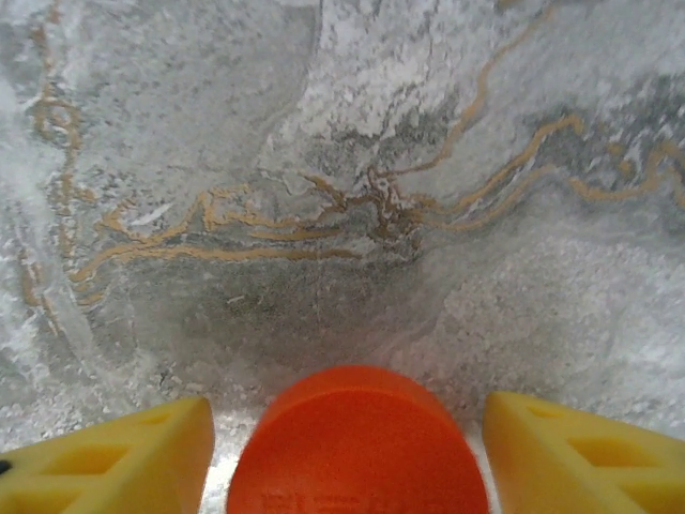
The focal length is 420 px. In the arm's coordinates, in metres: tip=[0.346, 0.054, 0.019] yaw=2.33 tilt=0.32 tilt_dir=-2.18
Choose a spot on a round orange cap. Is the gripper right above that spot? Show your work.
Round orange cap: at (359, 450)
Spot straight below the gripper: (348, 415)
Gap right in the image: about 0.003 m
Gap up in the image: about 0.001 m
Image right, in the arm's axes = (cos(yaw), sin(yaw)) = (cos(2.33), sin(2.33)) = (-0.688, 0.725)
Image up, in the arm's axes = (-sin(yaw), cos(yaw)) = (-0.725, -0.688)
Move = gap right * image right + gap up * image up = 0.003 * (-0.688, 0.725) + 0.001 * (-0.725, -0.688) = (-0.003, 0.001) m
New position = tip + move = (0.346, 0.054) + (-0.003, 0.001) = (0.343, 0.055) m
Distance to move = sqrt((-0.003)^2 + 0.001^2) = 0.003 m
Lined up (within 0.02 m)? 0.003 < 0.02, so yes
